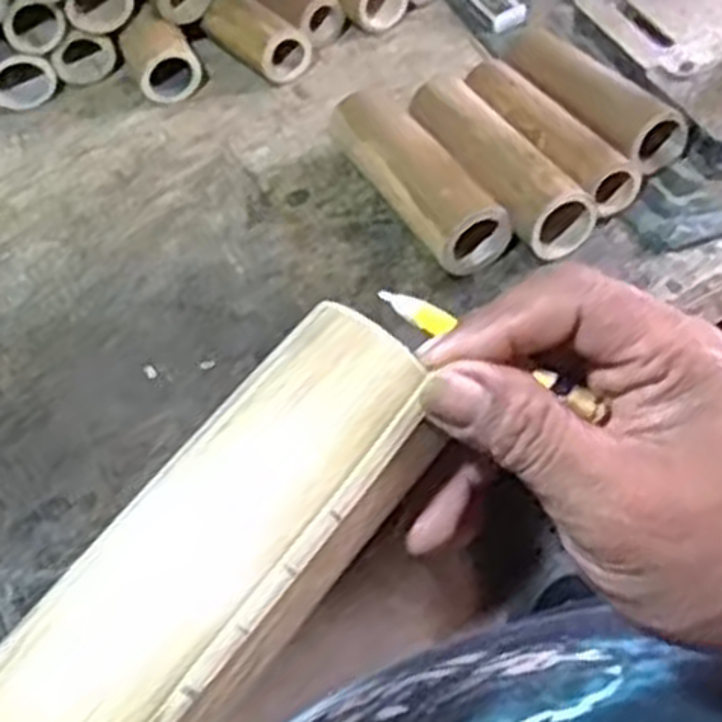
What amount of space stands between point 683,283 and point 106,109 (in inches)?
21.12

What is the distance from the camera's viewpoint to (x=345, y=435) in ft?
0.931

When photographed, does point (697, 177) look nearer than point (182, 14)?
Yes

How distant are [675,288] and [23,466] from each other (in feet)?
1.459

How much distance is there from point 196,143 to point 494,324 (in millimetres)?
686

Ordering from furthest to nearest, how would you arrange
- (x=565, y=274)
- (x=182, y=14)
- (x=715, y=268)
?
(x=182, y=14) → (x=715, y=268) → (x=565, y=274)

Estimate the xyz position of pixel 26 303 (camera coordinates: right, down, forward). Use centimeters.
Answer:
(-24.3, -4.4, 81.6)

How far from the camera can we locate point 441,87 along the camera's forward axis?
0.842 meters

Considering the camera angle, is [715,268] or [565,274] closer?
[565,274]

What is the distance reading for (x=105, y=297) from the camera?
81.1 centimetres

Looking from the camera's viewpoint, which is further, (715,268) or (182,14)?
(182,14)

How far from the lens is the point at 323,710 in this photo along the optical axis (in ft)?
1.436

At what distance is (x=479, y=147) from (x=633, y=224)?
0.126 metres

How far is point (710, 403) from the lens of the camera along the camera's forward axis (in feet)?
0.934

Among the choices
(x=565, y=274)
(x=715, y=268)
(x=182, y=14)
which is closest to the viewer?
(x=565, y=274)

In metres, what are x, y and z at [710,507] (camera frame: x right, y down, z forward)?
(0.091, 0.038, 0.281)

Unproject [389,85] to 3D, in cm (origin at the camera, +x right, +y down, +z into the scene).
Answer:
(2.6, -24.6, 94.9)

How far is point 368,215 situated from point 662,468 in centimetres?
56.7

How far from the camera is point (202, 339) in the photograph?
2.523 feet

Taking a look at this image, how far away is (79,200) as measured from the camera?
34.76 inches

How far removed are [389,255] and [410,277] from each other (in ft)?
0.082

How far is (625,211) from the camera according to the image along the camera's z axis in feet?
2.562

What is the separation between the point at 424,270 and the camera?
2.545 feet
